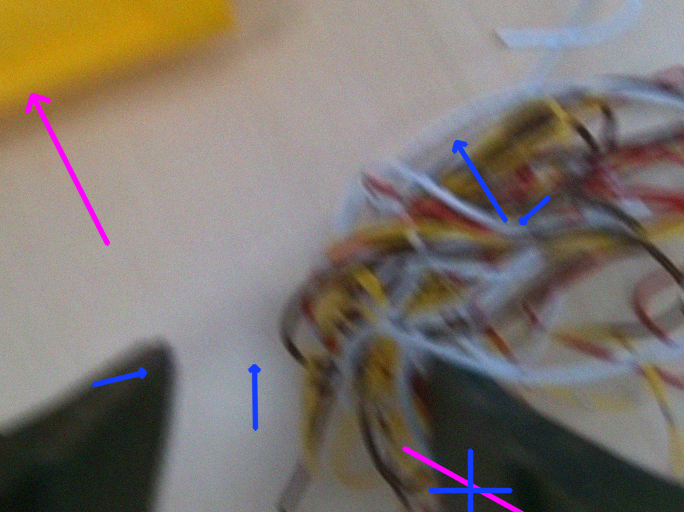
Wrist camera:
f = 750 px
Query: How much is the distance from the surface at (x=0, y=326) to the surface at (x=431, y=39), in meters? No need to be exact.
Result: 0.15 m
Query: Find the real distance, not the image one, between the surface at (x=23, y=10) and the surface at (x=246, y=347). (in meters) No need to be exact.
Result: 0.10 m
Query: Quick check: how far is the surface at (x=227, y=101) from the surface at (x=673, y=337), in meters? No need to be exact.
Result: 0.13 m
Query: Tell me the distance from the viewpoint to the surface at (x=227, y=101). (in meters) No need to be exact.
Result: 0.20 m
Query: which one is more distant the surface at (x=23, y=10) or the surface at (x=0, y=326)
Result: the surface at (x=0, y=326)
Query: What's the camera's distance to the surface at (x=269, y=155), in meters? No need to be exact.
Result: 0.20 m
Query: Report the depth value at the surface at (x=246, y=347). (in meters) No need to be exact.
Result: 0.20 m
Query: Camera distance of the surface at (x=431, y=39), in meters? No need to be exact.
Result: 0.19 m
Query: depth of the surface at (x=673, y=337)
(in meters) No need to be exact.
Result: 0.18 m
